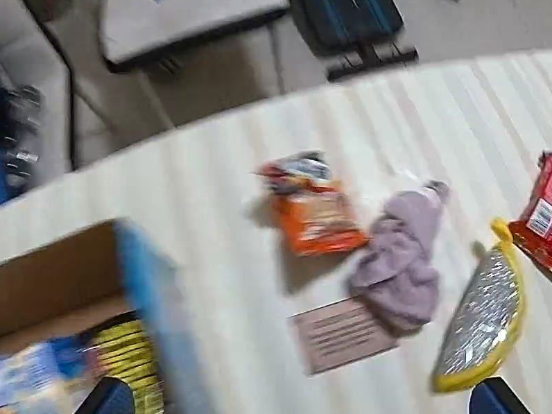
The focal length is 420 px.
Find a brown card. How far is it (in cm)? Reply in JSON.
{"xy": [342, 338], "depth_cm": 32.7}
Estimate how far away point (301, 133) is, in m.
0.372
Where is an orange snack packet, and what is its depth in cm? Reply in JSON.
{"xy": [315, 210], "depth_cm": 30.5}
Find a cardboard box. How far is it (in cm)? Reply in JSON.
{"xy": [34, 314], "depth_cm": 31.0}
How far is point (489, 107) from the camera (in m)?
0.376
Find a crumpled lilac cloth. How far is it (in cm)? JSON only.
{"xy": [401, 259], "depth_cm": 29.8}
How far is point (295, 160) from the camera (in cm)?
33.1
